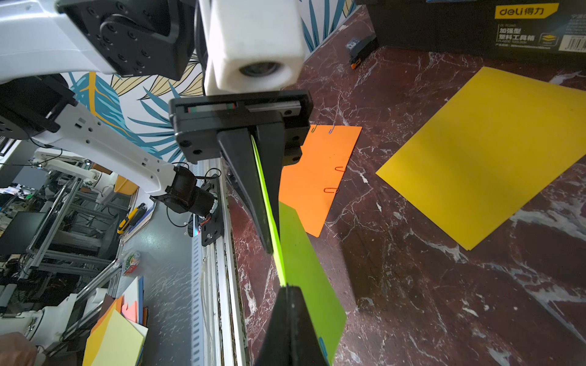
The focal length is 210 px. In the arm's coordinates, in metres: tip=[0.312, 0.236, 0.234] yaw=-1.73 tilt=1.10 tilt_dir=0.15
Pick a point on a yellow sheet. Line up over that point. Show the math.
Yellow sheet: pixel (503, 138)
Spot straight below the gripper: (381, 310)
Error right in the picture ~ 0.186 m
Error up in the picture ~ 0.175 m
Picture right, in the arm's axes = (cos(yaw), sin(yaw)) = (cos(-1.73), sin(-1.73)) = (-0.159, -0.987)
Picture up, in the arm's axes = (-sin(yaw), cos(yaw)) = (0.987, -0.159)
Move = error right * picture right + error up * picture up = 0.186 * (-0.159, -0.987) + 0.175 * (0.987, -0.159) = (0.143, -0.211) m
Target = tip + move = (0.312, 0.236) + (0.143, -0.211) = (0.455, 0.025) m
Distance to move = sqrt(0.143**2 + (-0.211)**2) = 0.255 m
Lined up before moving (within 0.02 m)? 0.255 >= 0.02, so no
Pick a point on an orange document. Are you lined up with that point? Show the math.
Orange document: pixel (312, 178)
Spot straight below the gripper: (381, 310)
Error right in the picture ~ -0.086 m
Error up in the picture ~ 0.211 m
Picture right, in the arm's axes = (cos(yaw), sin(yaw)) = (cos(-1.73), sin(-1.73)) = (-0.159, -0.987)
Picture up, in the arm's axes = (-sin(yaw), cos(yaw)) = (0.987, -0.159)
Move = error right * picture right + error up * picture up = -0.086 * (-0.159, -0.987) + 0.211 * (0.987, -0.159) = (0.222, 0.051) m
Target = tip + move = (0.312, 0.236) + (0.222, 0.051) = (0.534, 0.287) m
Distance to move = sqrt(0.222**2 + 0.051**2) = 0.228 m
Lined up (within 0.02 m)? 0.228 >= 0.02, so no
